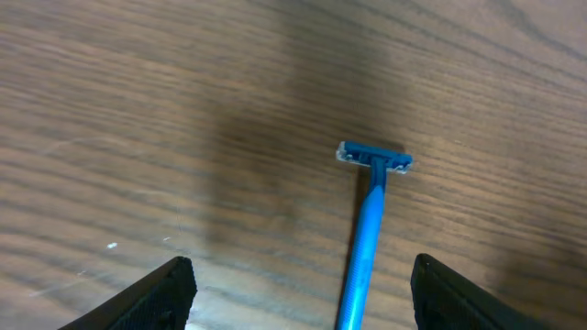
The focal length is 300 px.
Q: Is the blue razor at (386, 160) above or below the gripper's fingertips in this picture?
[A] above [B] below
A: A
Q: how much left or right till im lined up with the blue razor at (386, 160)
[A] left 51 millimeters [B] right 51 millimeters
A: B
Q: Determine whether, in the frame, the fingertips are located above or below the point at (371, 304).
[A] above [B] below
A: A
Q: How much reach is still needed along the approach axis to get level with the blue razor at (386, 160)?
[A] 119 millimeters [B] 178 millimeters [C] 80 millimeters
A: C
